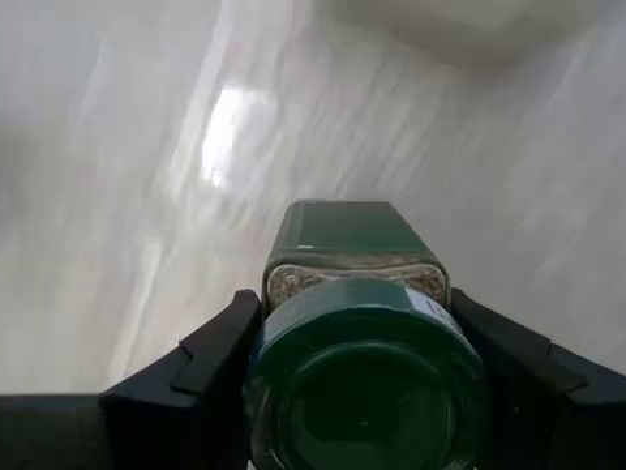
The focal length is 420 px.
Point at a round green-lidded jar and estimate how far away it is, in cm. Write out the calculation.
Pixel: (367, 384)
Edges: (248, 374), (484, 374)
Span in pixels = 484 - 248 = 236 px
True span: about 3.7 cm
Depth = focal length * true span / span in pixels = 420 * 3.7 / 236 = 6.6 cm
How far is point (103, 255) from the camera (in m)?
0.229
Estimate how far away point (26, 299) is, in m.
0.231
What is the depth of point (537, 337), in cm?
7.8
